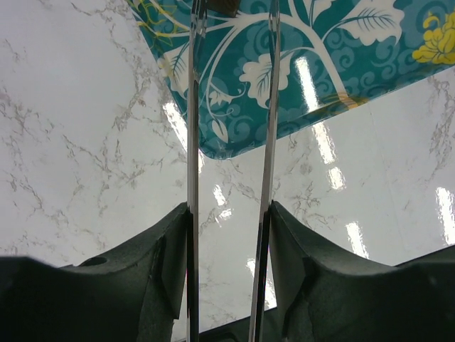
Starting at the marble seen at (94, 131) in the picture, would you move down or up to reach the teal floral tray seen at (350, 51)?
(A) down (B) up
B
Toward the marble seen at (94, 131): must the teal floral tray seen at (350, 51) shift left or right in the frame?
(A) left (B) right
A
